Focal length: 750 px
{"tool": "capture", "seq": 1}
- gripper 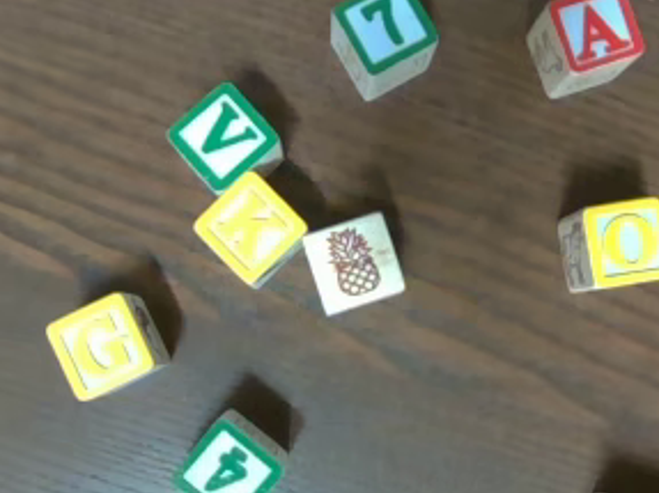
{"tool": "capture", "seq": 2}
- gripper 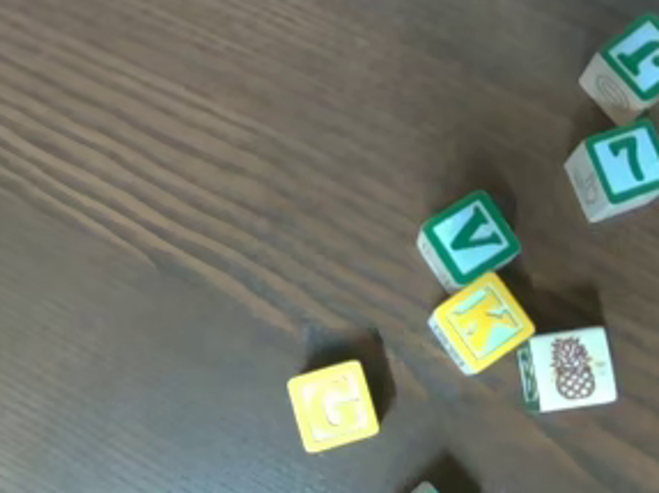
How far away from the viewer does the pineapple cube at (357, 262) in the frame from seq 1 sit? The camera is separated from the pineapple cube at (357, 262) in the frame from seq 1 by 266 millimeters.
